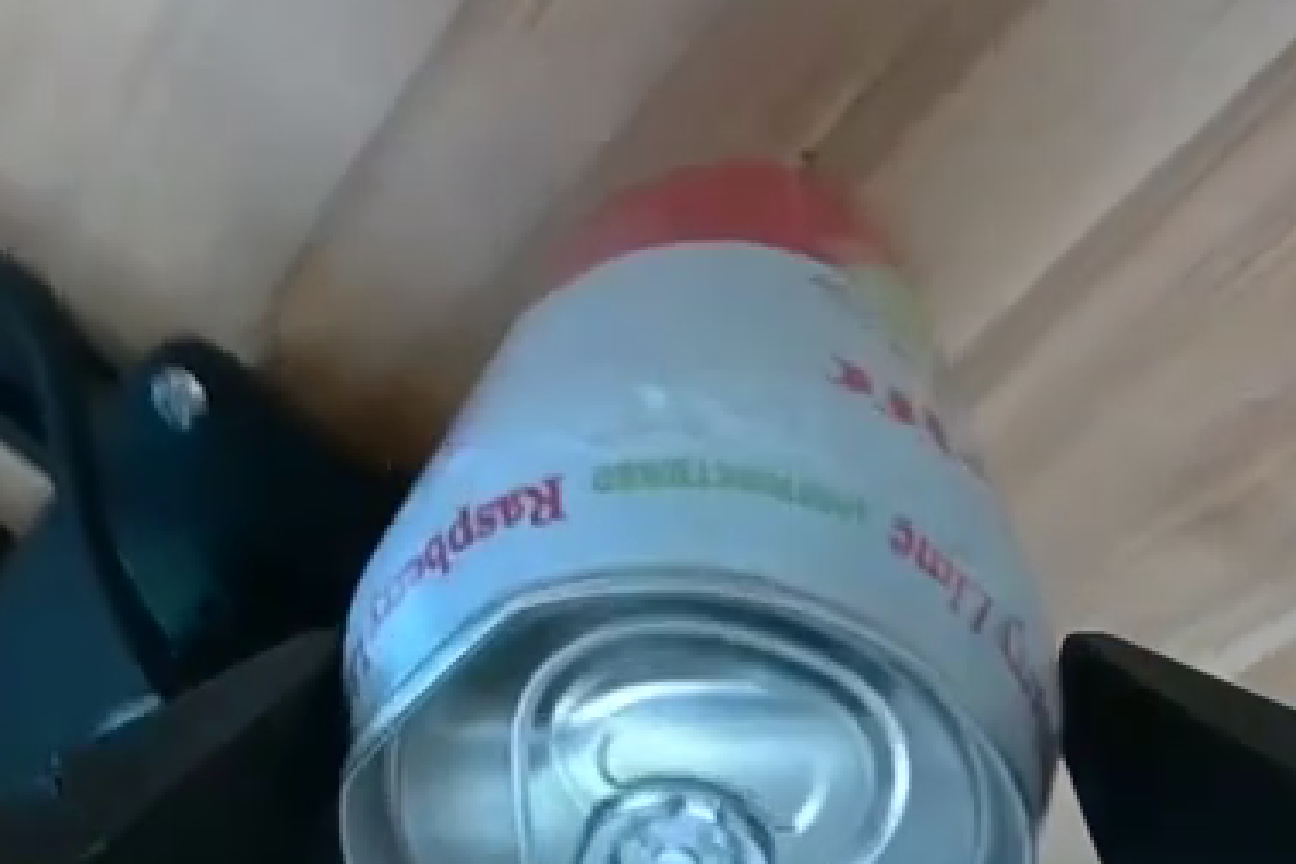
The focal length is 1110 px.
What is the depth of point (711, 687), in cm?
8.3
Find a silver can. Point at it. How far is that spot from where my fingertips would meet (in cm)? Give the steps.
Where the fingertips would meet: at (720, 687), depth ~ 11.0 cm
Silver can: at (697, 649), depth ~ 8.2 cm
Forward = object depth - fingertip depth = 8.2 - 11.0 = -2.8 cm
Right of the fingertips ~ -0.4 cm
Down from the fingertips ~ -0.8 cm
Straight-line distance = sqrt(forward**2 + right**2 + down**2) = sqrt((-2.8)**2 + (-0.4)**2 + (-0.8)**2) = 2.9 cm
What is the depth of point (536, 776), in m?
0.087
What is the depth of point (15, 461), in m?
0.215
